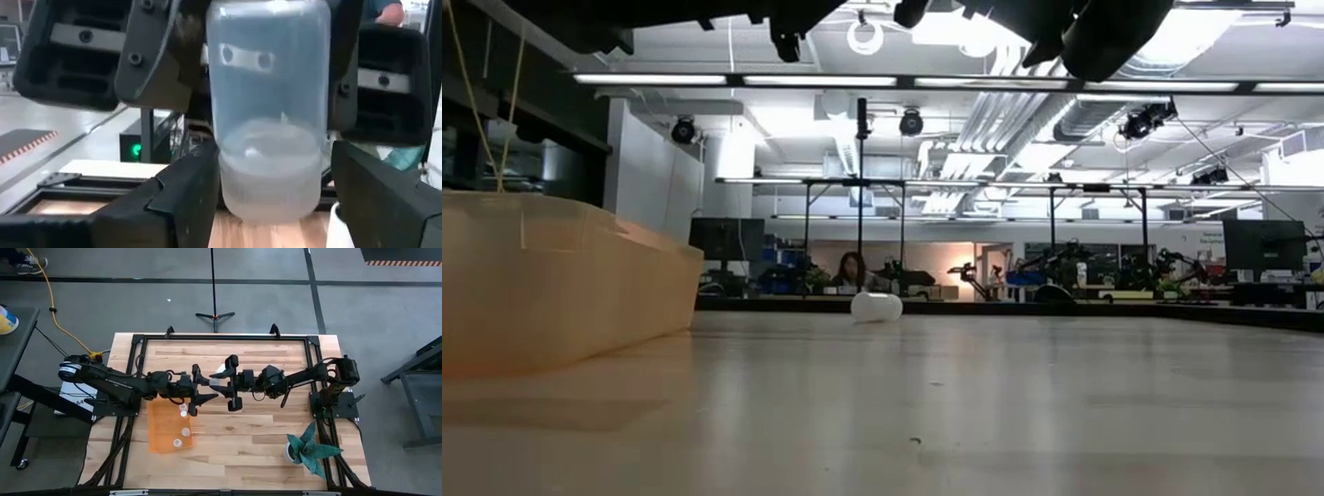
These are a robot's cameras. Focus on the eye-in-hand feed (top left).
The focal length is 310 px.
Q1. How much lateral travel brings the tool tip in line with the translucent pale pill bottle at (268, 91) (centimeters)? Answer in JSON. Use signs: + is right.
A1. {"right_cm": -0.6}

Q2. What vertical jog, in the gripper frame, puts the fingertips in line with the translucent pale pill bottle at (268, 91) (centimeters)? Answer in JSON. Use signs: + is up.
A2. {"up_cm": 2.8}

